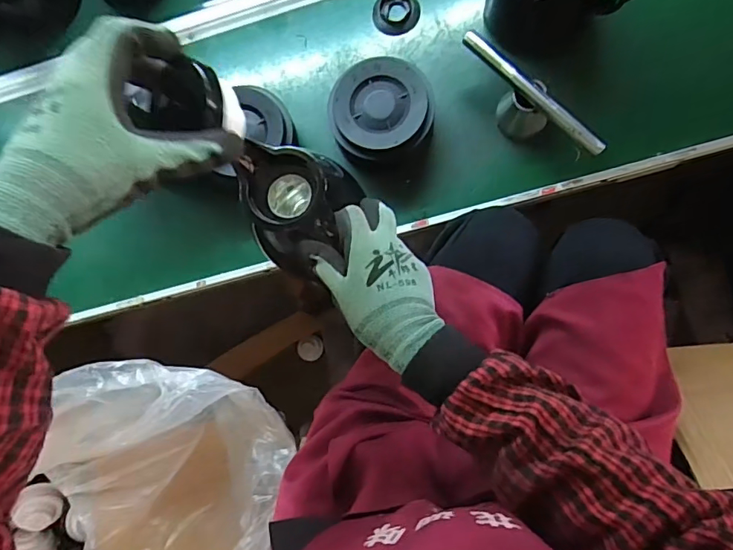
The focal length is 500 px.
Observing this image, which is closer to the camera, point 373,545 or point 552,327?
point 373,545

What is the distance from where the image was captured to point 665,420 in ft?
1.832

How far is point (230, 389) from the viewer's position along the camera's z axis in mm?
619

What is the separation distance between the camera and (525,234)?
0.550m

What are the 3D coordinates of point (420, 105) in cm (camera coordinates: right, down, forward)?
(6.0, -19.1, 55.6)

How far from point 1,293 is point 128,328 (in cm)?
141.8

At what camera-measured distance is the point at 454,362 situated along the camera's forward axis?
1.236 ft

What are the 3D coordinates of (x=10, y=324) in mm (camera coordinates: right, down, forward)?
(-182, 25, 253)

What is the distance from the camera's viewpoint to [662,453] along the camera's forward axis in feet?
1.844

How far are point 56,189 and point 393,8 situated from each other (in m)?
0.493

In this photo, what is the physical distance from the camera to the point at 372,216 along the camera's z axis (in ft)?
1.443

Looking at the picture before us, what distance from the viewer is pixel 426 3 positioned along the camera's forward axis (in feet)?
1.997

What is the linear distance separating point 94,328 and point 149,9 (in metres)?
1.119

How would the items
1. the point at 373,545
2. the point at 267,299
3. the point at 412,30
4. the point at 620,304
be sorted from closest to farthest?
1. the point at 373,545
2. the point at 620,304
3. the point at 412,30
4. the point at 267,299

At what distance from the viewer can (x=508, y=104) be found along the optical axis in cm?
57.7

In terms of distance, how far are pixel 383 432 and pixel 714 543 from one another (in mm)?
291

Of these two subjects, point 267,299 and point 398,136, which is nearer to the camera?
point 398,136

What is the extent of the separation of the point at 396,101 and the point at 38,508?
771 mm

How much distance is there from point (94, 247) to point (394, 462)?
18.77 inches

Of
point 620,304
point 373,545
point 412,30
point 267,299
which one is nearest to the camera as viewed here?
point 373,545

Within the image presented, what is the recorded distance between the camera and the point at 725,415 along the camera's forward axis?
2.340ft

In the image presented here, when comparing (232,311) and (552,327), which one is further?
(232,311)

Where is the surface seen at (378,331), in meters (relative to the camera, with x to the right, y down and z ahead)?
(0.009, 0.045, 0.394)
